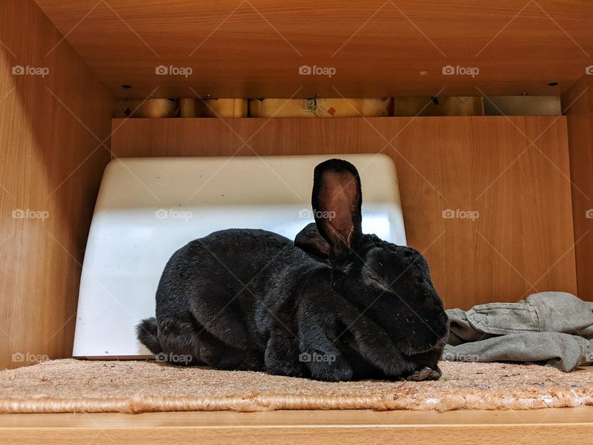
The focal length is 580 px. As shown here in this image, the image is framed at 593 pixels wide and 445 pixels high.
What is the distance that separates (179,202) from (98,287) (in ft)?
0.66

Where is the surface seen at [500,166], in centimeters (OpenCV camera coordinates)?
(42, -11, 117)

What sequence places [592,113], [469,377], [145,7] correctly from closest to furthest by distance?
[469,377] < [145,7] < [592,113]

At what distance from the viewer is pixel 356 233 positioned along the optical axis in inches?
29.2

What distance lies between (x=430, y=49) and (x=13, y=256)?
29.6 inches

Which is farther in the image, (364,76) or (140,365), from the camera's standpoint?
(364,76)

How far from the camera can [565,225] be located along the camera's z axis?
1.16 meters

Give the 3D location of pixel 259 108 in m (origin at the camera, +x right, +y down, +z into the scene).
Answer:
(-0.08, -0.24, 1.22)

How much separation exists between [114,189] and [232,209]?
0.74 feet

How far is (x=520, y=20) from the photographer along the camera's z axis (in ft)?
2.97

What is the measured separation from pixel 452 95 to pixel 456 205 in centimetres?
24

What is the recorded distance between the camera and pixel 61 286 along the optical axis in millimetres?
990

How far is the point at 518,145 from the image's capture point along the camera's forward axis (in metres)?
1.18

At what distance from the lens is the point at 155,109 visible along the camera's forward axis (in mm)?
1223

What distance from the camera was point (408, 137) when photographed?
118 centimetres

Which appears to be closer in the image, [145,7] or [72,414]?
[72,414]

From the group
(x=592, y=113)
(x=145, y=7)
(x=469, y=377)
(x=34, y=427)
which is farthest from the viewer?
(x=592, y=113)

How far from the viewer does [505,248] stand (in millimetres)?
1155

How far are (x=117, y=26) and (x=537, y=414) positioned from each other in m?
0.82

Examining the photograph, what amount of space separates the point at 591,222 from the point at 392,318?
0.62m

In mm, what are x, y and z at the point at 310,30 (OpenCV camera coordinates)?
(22, -312, 936)

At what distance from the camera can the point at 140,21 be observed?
910mm

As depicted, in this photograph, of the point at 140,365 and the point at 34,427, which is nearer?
the point at 34,427
